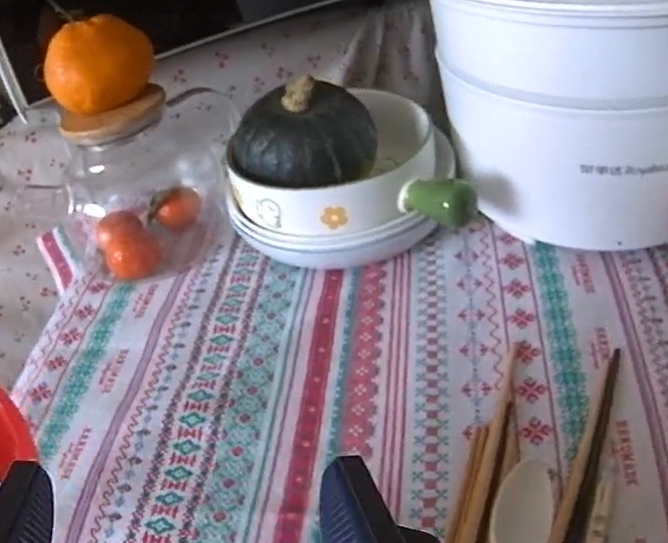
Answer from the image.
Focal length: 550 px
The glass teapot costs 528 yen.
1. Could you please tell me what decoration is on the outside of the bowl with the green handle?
It has an orange flower on its white side, along with another small drawing.
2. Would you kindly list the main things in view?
Teapot, orange fruits, squash, bowls, white container, chopsticks, spoon, tablecloth
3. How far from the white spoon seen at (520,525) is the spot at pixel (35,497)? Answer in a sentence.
The 3D distance between the spot at pixel (35,497) and the white spoon seen at (520,525) comes to 26cm.
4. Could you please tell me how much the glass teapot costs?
The glass teapot costs 528 yen.
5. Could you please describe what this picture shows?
A table covered with a colourful patterned cloth holds a glass teapot with an orange fruit on its lid, a dark green squash in a bowl, a large white container, and some chopsticks and a spoon, with dark gripper fingers at the bottom edge.
